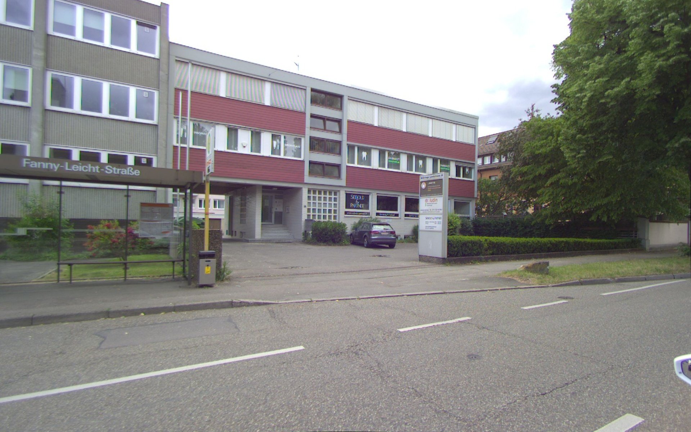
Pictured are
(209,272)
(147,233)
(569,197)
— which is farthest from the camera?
(569,197)

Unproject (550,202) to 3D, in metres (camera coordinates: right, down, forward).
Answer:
(12.87, -0.99, 22.49)

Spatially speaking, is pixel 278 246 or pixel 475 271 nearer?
pixel 475 271

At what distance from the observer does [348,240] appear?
24.1m

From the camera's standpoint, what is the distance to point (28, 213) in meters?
15.3

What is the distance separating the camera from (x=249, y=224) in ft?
77.6

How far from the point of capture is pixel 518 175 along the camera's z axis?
26619mm

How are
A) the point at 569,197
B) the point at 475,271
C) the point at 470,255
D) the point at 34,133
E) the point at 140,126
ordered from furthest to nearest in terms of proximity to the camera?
the point at 569,197 → the point at 140,126 → the point at 34,133 → the point at 470,255 → the point at 475,271

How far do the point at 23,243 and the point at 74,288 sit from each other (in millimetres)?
9529

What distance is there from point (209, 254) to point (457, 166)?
28.4 metres

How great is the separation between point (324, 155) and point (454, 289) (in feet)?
55.2

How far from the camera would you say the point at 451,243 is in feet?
42.8

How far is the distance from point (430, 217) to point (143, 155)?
14.4m

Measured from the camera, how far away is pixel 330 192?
24339 millimetres

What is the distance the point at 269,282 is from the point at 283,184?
46.8 ft

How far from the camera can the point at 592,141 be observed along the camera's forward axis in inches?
736

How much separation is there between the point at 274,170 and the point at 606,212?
19598mm

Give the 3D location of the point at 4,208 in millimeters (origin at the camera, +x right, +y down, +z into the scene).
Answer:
(-14663, -409, 15135)

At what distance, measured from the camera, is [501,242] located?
1463 centimetres

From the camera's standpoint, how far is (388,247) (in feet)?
63.7

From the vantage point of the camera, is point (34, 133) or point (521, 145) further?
point (521, 145)

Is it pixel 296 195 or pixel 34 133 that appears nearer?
pixel 34 133

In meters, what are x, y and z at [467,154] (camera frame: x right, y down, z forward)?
(10.34, -5.33, 30.80)
